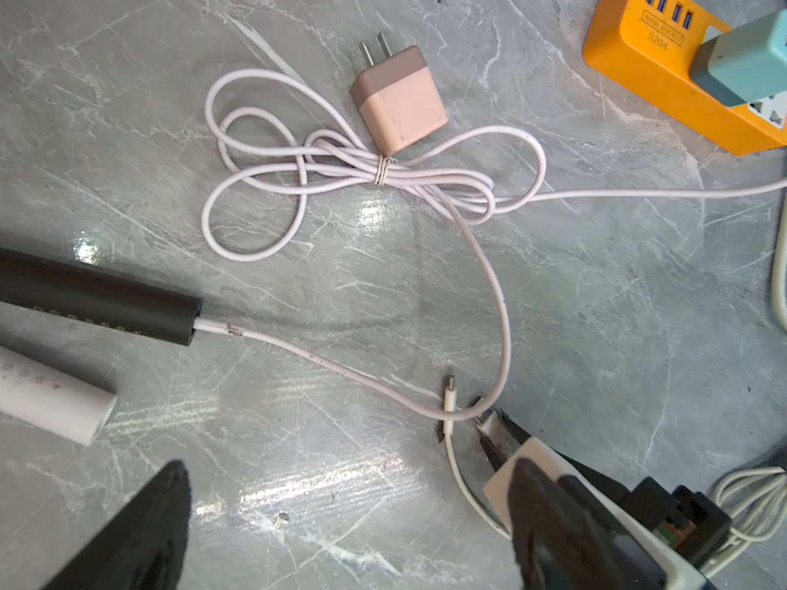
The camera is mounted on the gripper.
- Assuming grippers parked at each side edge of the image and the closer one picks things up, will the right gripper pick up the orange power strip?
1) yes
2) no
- 1
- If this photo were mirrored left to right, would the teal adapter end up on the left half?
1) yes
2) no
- 1
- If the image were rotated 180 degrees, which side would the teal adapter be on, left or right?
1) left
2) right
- 1
